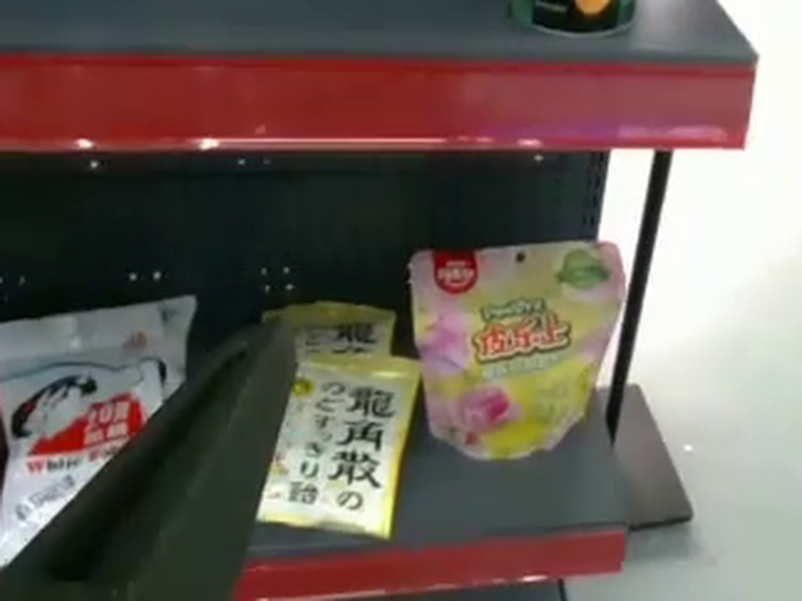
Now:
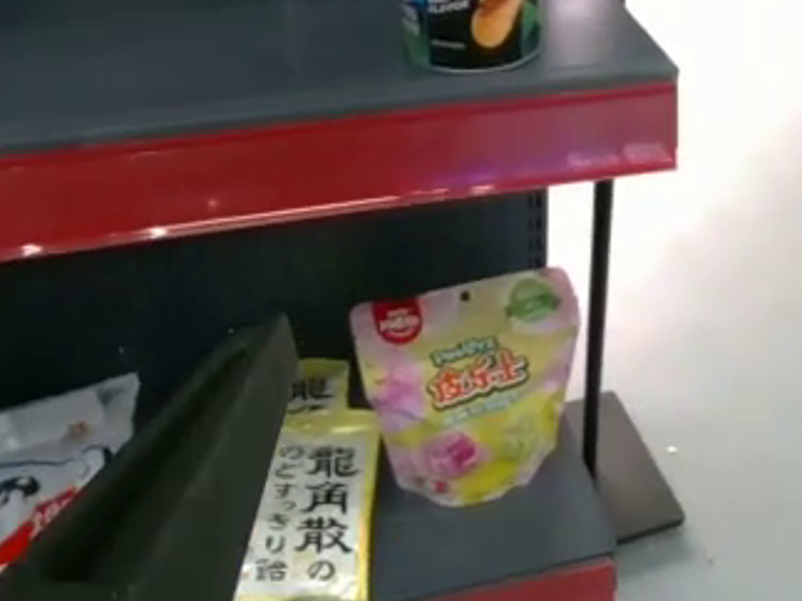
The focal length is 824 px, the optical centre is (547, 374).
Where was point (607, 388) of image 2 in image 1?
[632, 381]
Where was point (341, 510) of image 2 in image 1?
[375, 447]
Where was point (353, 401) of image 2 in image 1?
[397, 348]
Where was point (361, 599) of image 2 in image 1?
[383, 532]
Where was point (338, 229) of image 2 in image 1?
[404, 183]
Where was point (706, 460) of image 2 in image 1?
[721, 463]
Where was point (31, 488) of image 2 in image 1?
[88, 387]
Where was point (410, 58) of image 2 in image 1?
[513, 15]
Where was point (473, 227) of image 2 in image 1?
[531, 198]
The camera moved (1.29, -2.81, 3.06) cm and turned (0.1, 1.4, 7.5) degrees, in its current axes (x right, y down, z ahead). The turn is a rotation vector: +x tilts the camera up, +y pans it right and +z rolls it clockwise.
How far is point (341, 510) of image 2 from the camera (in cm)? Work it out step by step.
In image 1: (375, 447)
Lens distortion: small
With the camera's turn undone = (375, 447) rotated by (-0.1, -1.4, -7.5) degrees = (365, 472)
Parallax in y = 472 - 510 = -38 px
Pixels from centre = 472 - 374 = 98 px
Depth = (focal length × move down - pixels from centre × move ahead) / parallax = (824 × (-2.81) - 98 × 3.06) / (-38) = (-2315.44 - 299.88) / (-38) = -2615.32 / (-38) = 68.8 cm
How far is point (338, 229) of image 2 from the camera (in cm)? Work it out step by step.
In image 1: (404, 183)
Lens distortion: small
With the camera's turn undone = (404, 183) rotated by (-0.1, -1.4, -7.5) degrees = (360, 205)
Parallax in y = 205 - 229 = -24 px
Pixels from centre = 205 - 374 = -169 px
Depth = (focal length × move down - pixels from centre × move ahead) / parallax = (824 × (-2.81) - (-169) × 3.06) / (-24) = (-2315.44 - (-517.14)) / (-24) = -1798.3 / (-24) = 74.9 cm
